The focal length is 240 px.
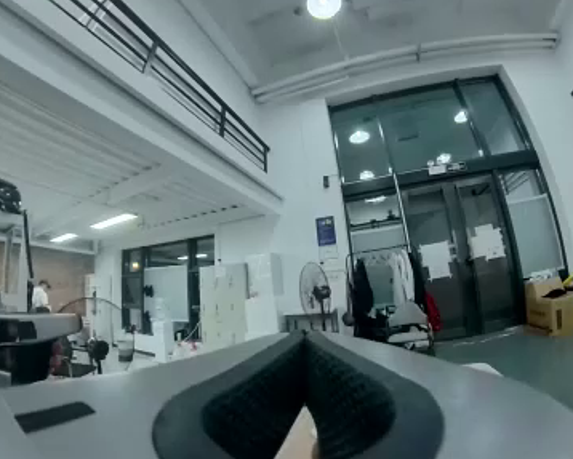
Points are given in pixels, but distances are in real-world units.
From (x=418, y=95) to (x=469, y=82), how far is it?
1.147m

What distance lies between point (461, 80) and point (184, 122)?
199.17 inches

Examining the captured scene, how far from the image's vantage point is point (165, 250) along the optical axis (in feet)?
18.064

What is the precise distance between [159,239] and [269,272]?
3084 millimetres

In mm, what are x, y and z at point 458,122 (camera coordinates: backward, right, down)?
(-3623, 3182, -1982)

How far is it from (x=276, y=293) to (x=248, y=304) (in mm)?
448

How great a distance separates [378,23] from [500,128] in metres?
3.106

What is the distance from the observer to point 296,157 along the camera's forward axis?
4.309 meters

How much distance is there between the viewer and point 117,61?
1.450 m

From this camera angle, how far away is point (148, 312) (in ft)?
17.656

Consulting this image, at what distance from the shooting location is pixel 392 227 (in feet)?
12.329

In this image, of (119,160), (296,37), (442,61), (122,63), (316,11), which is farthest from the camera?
(296,37)

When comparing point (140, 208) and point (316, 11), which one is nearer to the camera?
point (316, 11)

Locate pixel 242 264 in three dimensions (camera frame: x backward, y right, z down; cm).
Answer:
(-384.8, -70.3, 56.4)

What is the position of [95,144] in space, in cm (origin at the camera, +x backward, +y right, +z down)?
(-215.7, -205.3, -86.8)

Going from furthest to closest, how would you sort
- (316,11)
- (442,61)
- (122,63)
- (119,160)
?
(442,61)
(316,11)
(119,160)
(122,63)

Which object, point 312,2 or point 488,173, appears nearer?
point 312,2

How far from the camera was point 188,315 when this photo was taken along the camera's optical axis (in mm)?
4977

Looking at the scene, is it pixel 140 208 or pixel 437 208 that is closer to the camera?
pixel 437 208

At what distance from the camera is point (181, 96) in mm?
2581

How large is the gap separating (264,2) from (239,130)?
2490 mm

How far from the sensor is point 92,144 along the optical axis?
2140 mm

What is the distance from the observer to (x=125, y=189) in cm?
295.2
